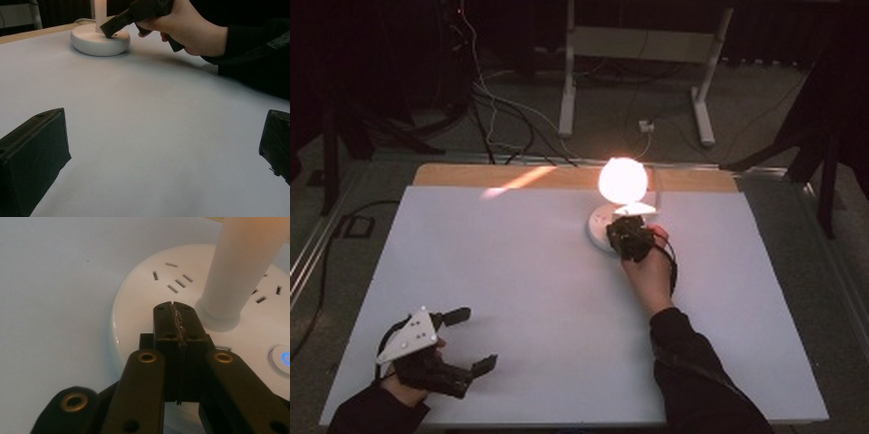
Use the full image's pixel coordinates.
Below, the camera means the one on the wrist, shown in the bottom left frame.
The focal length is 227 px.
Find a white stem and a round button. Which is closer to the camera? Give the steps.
White stem: pixel (246, 264), depth ≈ 8.1 cm
Round button: pixel (288, 358), depth ≈ 10.7 cm
Comparison: 8.1 < 10.7
Closer: white stem
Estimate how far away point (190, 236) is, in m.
0.207
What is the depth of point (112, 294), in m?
0.167
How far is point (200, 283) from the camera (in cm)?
13.5
